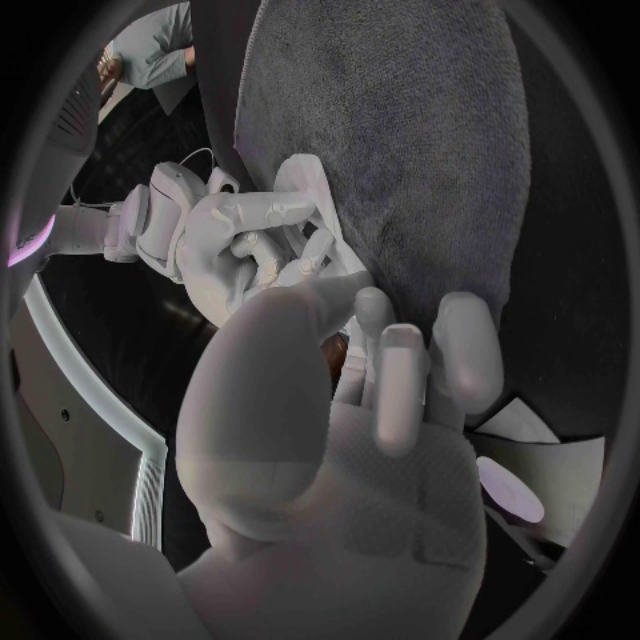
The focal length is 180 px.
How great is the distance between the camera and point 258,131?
13.5 cm

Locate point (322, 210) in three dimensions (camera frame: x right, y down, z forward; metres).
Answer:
(0.001, -0.068, 0.127)

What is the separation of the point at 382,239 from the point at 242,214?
101mm

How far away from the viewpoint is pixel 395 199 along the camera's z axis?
0.075 m

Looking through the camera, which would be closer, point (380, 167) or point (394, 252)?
point (380, 167)

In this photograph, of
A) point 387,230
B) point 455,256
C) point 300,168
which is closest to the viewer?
point 455,256

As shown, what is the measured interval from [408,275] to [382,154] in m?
0.055

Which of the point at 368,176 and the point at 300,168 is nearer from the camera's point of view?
the point at 368,176

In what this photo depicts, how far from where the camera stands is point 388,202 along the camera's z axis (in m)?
0.079

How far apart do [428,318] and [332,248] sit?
0.090 metres

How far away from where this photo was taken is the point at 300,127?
0.093 meters

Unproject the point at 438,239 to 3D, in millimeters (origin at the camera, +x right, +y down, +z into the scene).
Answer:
(51, -29, 67)

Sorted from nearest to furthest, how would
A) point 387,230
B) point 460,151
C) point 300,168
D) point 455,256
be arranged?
point 460,151, point 455,256, point 387,230, point 300,168

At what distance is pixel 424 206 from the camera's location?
2.51 inches

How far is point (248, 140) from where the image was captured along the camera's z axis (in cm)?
16.2

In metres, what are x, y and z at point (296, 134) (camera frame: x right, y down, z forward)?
(-0.017, -0.105, 0.100)

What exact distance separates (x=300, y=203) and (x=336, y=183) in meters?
0.037

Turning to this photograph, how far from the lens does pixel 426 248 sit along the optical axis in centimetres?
7.6

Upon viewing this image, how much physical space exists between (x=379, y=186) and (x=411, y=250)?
31 mm

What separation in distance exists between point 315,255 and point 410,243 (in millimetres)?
72

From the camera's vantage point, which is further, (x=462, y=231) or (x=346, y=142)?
(x=346, y=142)

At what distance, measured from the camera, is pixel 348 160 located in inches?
3.27

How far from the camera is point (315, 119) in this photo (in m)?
0.080
